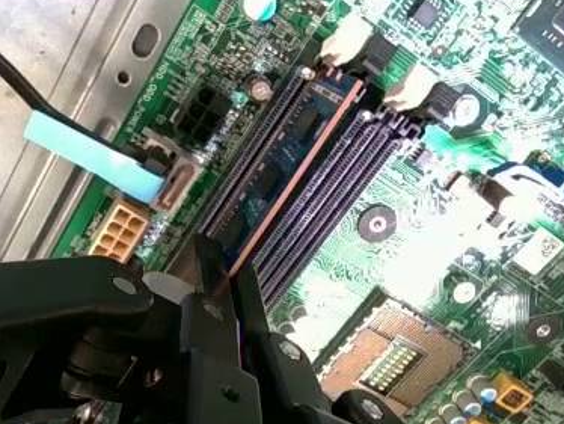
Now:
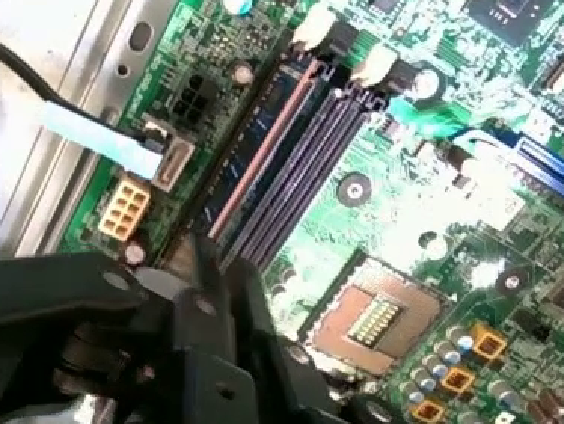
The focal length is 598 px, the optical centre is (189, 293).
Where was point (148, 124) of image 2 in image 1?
[150, 140]
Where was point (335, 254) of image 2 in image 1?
[351, 292]
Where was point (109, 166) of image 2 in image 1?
[103, 186]
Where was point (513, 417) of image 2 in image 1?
out of view
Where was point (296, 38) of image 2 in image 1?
[325, 51]
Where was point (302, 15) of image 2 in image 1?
[331, 26]
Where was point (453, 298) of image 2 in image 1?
[477, 345]
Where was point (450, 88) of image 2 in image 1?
[491, 116]
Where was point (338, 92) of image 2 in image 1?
[367, 115]
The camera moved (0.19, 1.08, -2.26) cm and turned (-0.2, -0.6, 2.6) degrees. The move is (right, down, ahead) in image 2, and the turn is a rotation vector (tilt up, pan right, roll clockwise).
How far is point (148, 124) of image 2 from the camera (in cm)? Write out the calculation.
In image 1: (150, 140)
Lens distortion: small
With the camera's turn undone = (150, 140) rotated by (0.2, 0.6, -2.6) degrees = (149, 140)
Parallax in y = 140 - 124 = 16 px
Pixels from centre = 140 - 293 = -153 px
Depth = (focal length × move down - pixels from centre × move ahead) / parallax = (598 × 1.08 - (-153) × (-2.26)) / 16 = (645.84 - 345.78) / 16 = 300.06 / 16 = 18.8 cm
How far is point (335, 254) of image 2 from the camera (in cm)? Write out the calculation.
In image 1: (351, 292)
Lens distortion: small
With the camera's turn undone = (351, 292) rotated by (0.2, 0.6, -2.6) degrees = (357, 282)
Parallax in y = 282 - 254 = 28 px
Pixels from centre = 282 - 293 = -11 px
Depth = (focal length × move down - pixels from centre × move ahead) / parallax = (598 × 1.08 - (-11) × (-2.26)) / 28 = (645.84 - 24.86) / 28 = 620.98 / 28 = 22.2 cm
